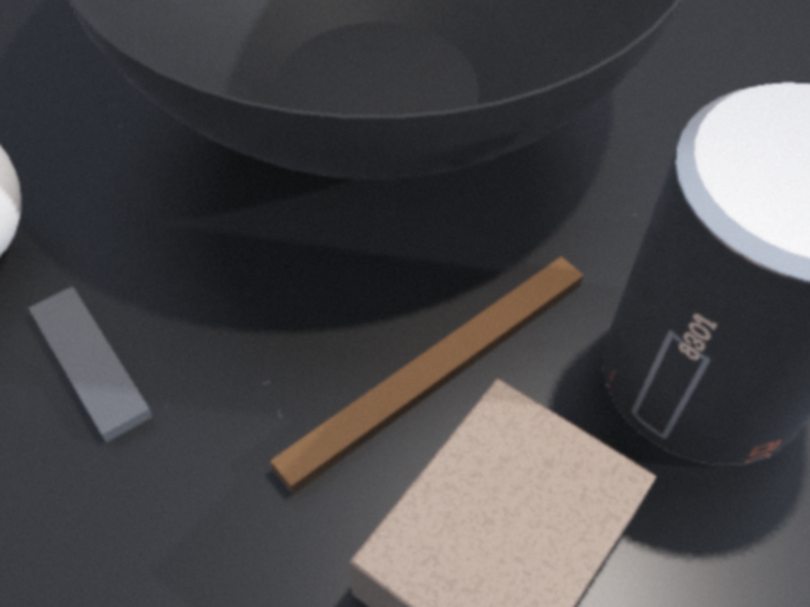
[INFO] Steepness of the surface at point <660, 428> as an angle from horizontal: 90 degrees
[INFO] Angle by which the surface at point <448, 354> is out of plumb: 90 degrees
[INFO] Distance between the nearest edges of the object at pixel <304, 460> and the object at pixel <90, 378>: 1.9 inches
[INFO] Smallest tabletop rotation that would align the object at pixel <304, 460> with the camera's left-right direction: 40 degrees
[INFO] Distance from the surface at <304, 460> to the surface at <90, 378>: 3.4 inches
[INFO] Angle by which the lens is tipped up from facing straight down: 36 degrees
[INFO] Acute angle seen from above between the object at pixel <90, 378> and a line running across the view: 54 degrees
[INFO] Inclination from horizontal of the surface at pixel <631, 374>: 90 degrees
